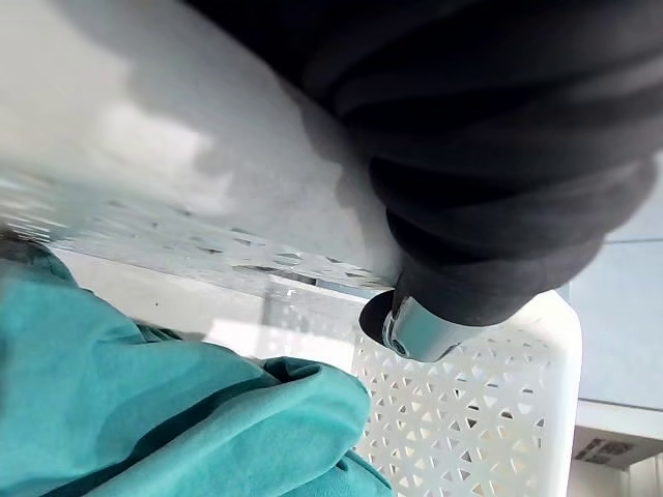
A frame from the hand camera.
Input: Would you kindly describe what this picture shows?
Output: A black, ribbed object with a shiny metallic tip extends over a white perforated basket that holds crumpled teal fabric.
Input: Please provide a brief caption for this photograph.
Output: Teal fabric in a white perforated basket
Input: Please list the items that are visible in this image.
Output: Visible are teal fabric, a white basket with triangular holes, and a black ribbed object with a shiny metallic tip.
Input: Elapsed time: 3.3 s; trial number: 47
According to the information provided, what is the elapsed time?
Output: 3.3 s
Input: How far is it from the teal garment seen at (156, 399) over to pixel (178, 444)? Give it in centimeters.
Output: 2.0 centimeters.
